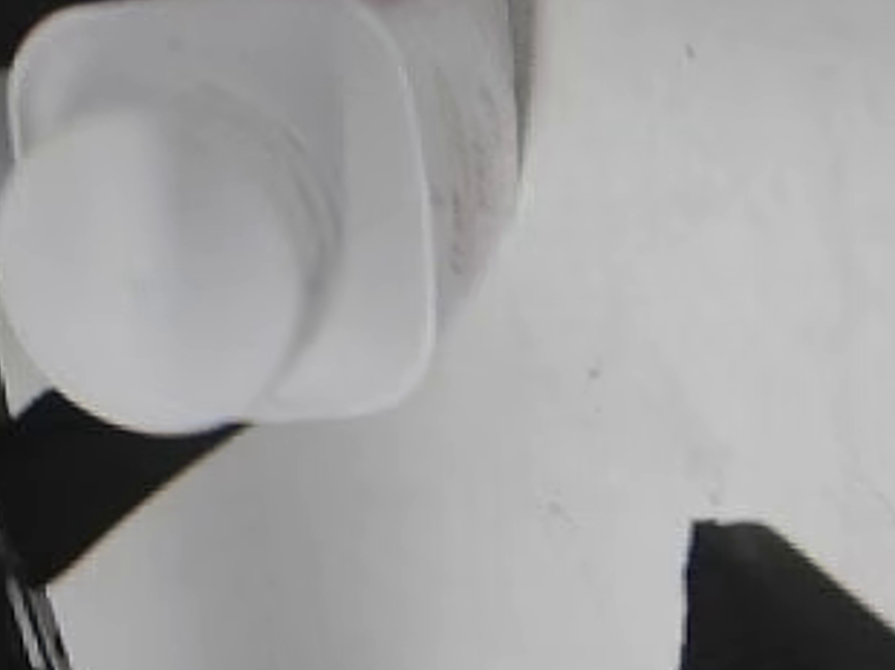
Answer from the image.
Q: i wonder if the cap is wider than 8 cm
A: no
Q: From where this photo was taken, how far away is the cap? Answer in a sentence.
A: The cap sits 15.8 cm from the camera.
